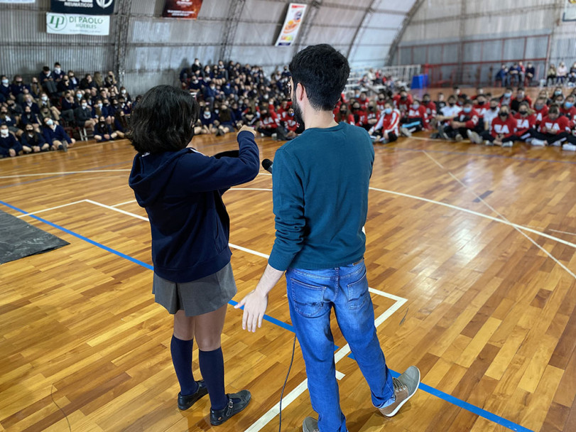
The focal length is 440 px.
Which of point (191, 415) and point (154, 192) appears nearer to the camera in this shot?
point (154, 192)

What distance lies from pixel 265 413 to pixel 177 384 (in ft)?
2.21

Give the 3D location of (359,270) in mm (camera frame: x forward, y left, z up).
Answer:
(1943, -311, -238)

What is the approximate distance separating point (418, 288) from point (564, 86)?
984 inches

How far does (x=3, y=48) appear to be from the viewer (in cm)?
1411

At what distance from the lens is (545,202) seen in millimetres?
6250

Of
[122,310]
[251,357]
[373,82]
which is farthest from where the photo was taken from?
[373,82]

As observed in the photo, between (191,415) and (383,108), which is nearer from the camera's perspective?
(191,415)

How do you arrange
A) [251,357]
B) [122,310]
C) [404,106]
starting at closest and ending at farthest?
[251,357]
[122,310]
[404,106]

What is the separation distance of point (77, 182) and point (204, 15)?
40.8 ft

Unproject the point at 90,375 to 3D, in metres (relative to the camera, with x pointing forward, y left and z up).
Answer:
(3.06, 1.36, -1.10)

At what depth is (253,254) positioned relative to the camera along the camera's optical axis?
4.96m

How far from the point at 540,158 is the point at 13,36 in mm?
15443

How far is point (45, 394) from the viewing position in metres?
2.90

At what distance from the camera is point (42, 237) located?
5648 millimetres

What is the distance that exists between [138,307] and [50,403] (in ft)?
3.91

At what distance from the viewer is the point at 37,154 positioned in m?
12.1

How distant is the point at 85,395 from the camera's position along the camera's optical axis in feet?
9.41

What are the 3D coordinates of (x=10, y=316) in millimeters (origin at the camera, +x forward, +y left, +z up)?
(3879, 2428, -879)

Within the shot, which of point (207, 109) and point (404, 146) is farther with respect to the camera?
point (207, 109)

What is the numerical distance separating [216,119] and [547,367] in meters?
13.3

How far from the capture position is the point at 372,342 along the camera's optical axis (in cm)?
210

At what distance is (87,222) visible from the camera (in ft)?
20.4
